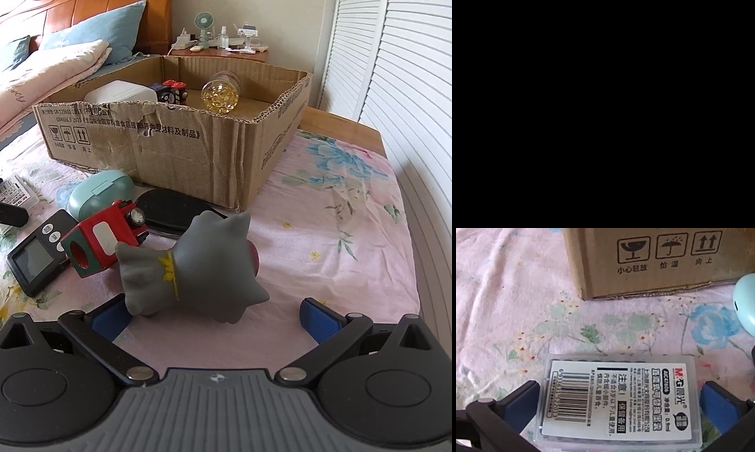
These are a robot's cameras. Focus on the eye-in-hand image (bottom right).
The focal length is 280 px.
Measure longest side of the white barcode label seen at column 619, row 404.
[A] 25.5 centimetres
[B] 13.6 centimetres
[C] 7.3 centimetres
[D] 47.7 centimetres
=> [C] 7.3 centimetres
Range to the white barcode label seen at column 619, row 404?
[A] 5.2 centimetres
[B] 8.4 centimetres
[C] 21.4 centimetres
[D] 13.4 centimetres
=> [D] 13.4 centimetres
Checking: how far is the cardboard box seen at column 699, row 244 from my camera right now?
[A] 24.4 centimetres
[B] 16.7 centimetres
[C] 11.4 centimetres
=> [B] 16.7 centimetres
